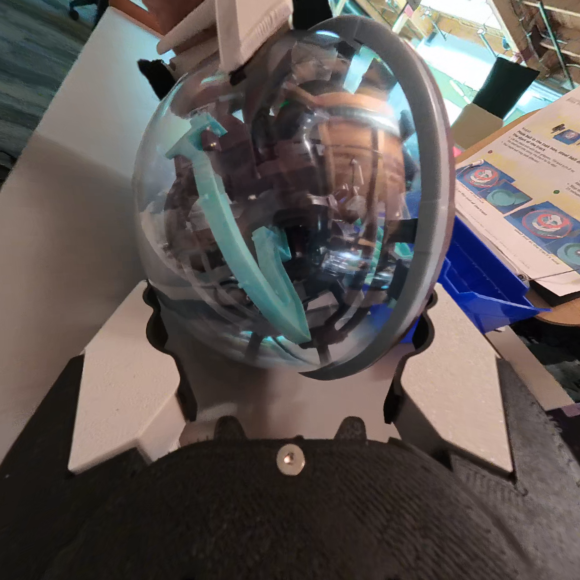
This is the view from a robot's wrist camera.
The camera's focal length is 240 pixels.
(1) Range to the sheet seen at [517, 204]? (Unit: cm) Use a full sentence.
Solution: From the lens, the sheet seen at [517, 204] is about 37.5 centimeters away.
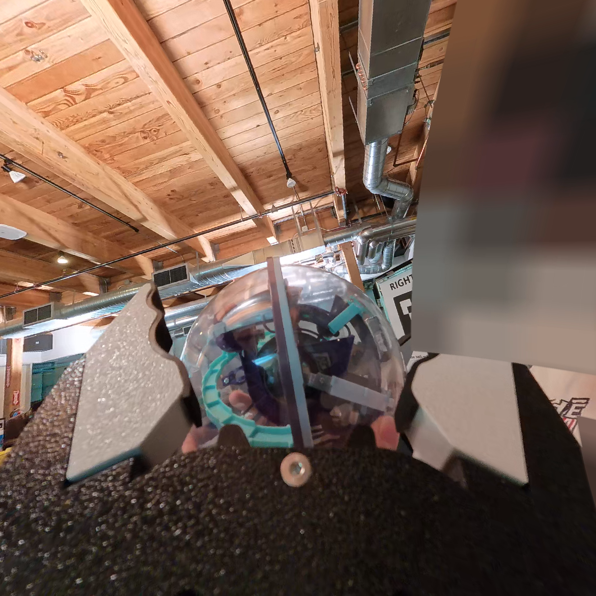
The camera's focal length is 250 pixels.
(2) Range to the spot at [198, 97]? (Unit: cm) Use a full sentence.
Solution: From the lens, the spot at [198, 97] is about 226.1 centimeters away.
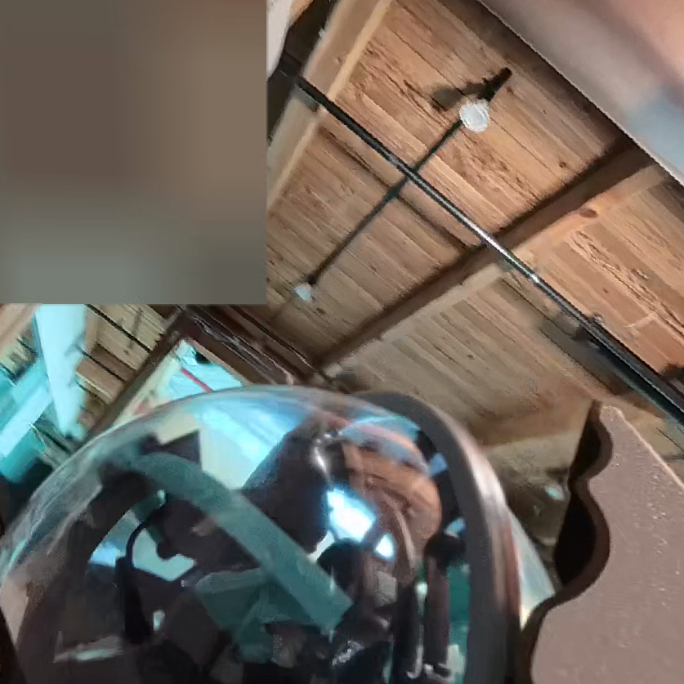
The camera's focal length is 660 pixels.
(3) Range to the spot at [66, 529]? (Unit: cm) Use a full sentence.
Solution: From the lens, the spot at [66, 529] is about 13.0 centimeters away.
